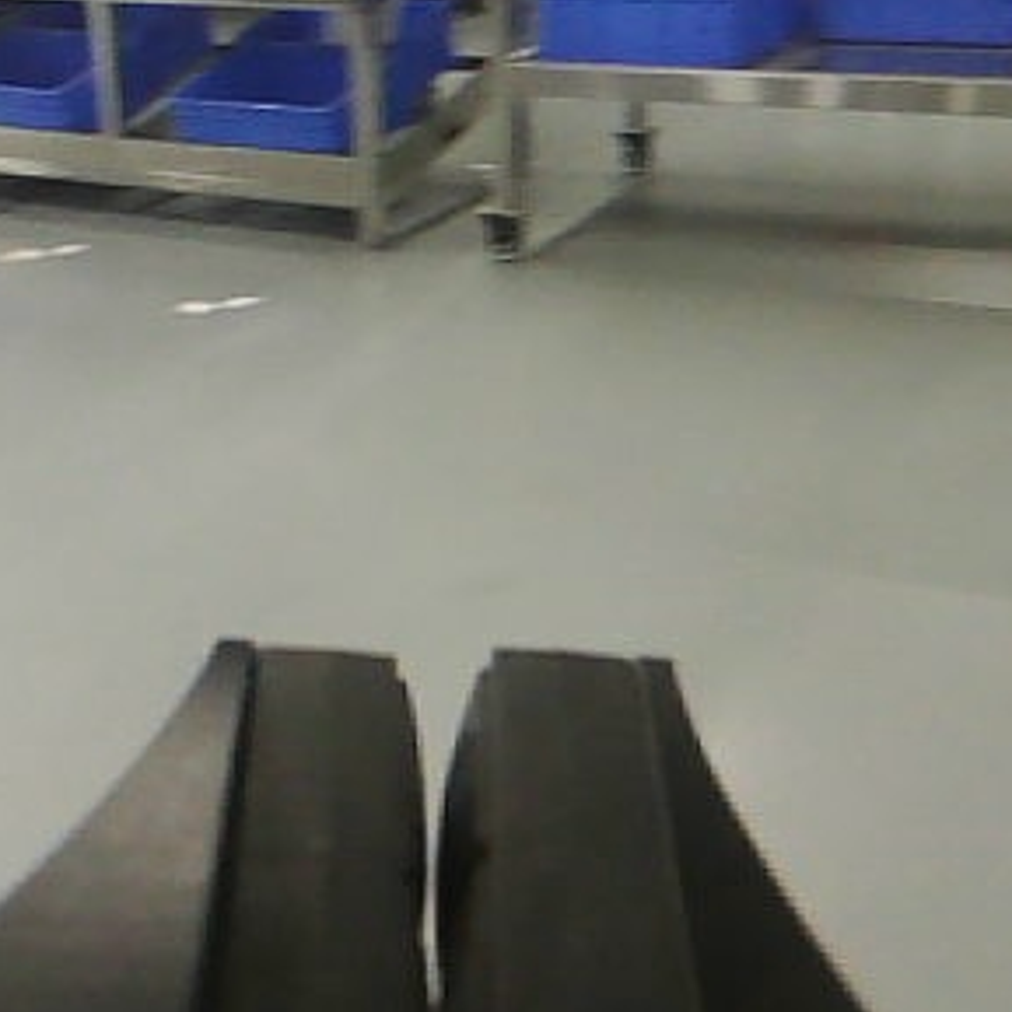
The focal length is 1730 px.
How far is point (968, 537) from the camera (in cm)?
211.9
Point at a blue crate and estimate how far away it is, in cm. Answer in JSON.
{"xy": [712, 1], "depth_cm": 305.2}
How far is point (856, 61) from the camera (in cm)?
309.0
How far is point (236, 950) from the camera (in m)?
0.085
